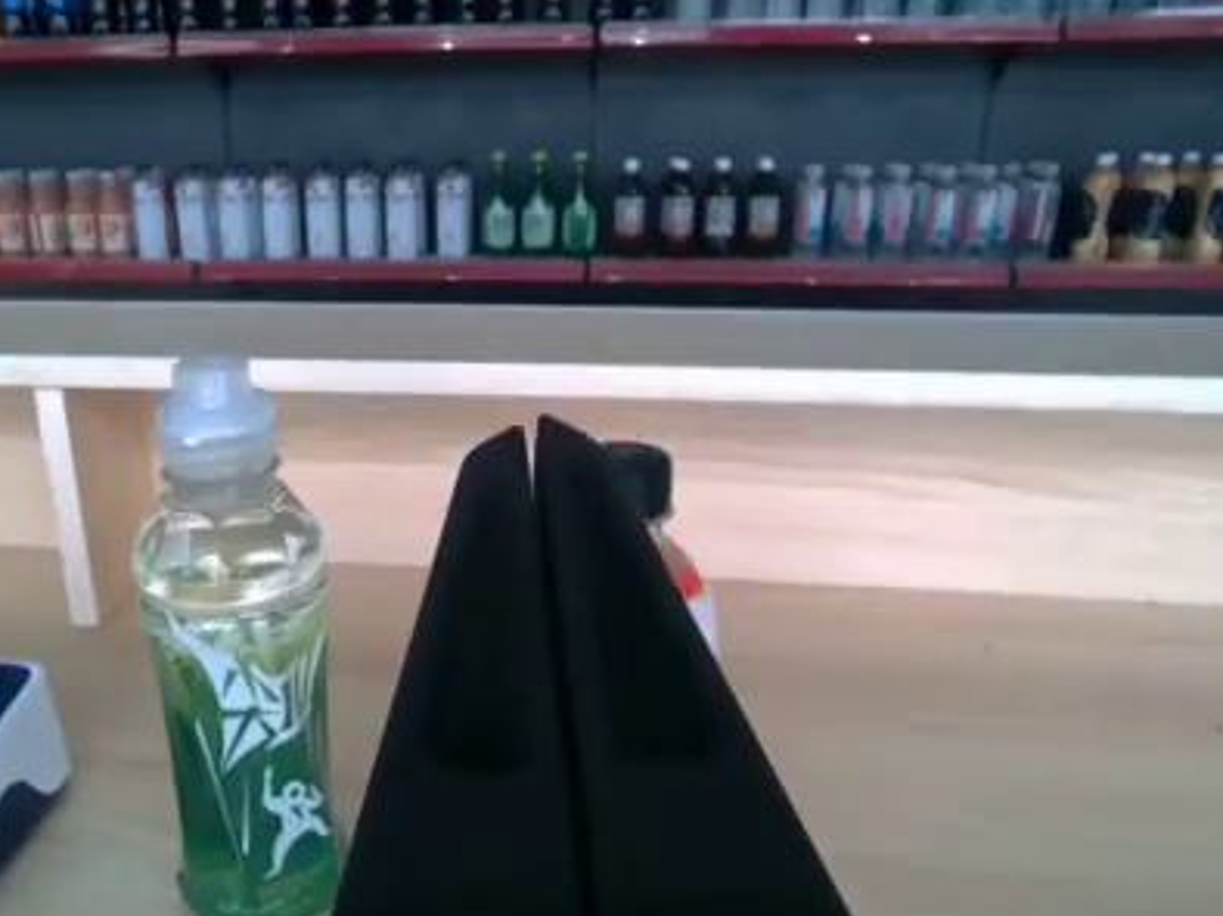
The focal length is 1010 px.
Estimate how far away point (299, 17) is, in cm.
194.1
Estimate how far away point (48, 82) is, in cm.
217.7
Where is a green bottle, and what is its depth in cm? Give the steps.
Position in the image: (234, 672)
Endpoints: (156, 662), (326, 651)
Size in pixels = sqrt((326 - 156)^2 + (662 - 651)^2) = 170 px
True size: about 5.2 cm
Depth = focal length * true size / size in pixels = 1010 * 5.2 / 170 = 30.9 cm
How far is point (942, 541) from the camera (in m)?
0.601
